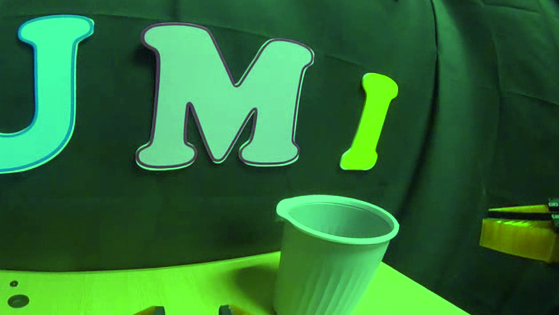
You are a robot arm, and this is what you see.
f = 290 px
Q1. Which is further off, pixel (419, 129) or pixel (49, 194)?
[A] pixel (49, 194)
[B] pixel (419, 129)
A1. B

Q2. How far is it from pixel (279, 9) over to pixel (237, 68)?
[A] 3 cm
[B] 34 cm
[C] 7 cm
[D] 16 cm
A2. D

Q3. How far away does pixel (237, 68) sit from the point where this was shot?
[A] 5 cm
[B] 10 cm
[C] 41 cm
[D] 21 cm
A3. C

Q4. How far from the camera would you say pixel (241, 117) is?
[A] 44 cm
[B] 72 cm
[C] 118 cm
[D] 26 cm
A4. A

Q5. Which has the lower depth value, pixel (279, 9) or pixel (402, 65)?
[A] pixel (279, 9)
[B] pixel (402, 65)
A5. A

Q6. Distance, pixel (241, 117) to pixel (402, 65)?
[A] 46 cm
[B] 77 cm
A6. A

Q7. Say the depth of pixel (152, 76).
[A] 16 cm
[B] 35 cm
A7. B

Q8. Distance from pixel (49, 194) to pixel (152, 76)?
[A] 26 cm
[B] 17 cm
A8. A

